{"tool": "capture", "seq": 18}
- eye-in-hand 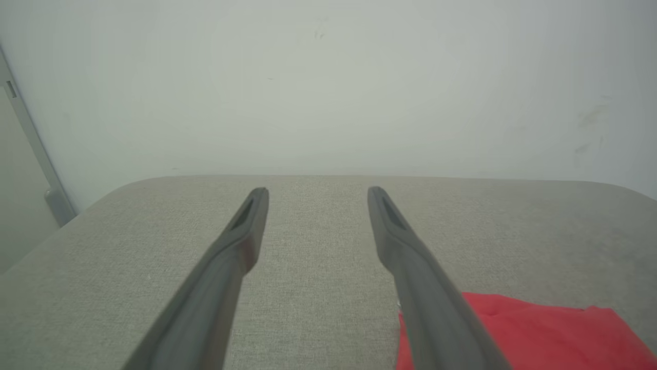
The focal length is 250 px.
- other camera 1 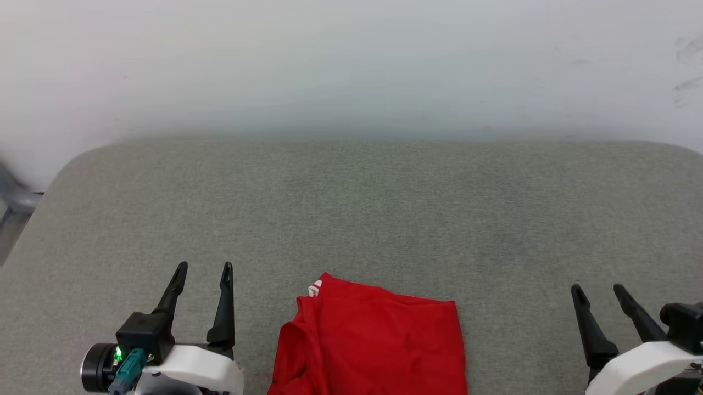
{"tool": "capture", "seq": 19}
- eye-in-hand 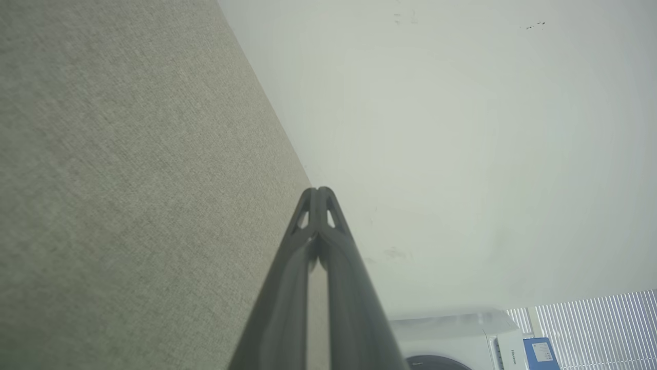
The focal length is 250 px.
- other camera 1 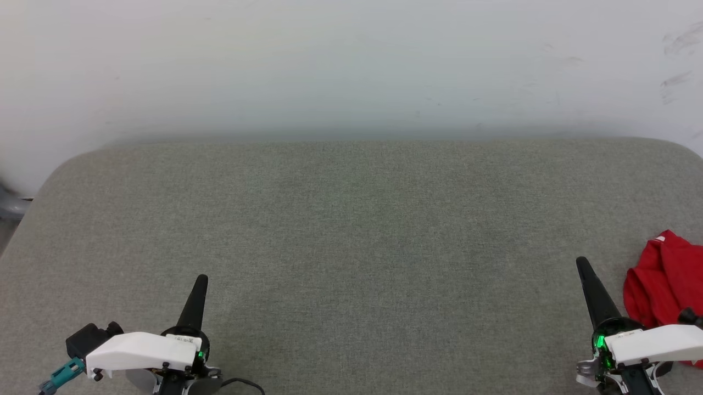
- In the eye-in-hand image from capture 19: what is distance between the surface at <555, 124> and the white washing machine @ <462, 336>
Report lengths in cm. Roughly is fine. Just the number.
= 93
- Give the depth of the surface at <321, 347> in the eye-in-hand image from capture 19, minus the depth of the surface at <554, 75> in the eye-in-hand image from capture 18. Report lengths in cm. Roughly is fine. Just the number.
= -25
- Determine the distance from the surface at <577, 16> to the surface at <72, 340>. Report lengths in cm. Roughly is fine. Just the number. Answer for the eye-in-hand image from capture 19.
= 82
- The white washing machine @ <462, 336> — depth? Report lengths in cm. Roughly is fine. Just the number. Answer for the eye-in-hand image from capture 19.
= 104
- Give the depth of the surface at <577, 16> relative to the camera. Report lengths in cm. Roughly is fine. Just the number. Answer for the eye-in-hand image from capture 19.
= 47
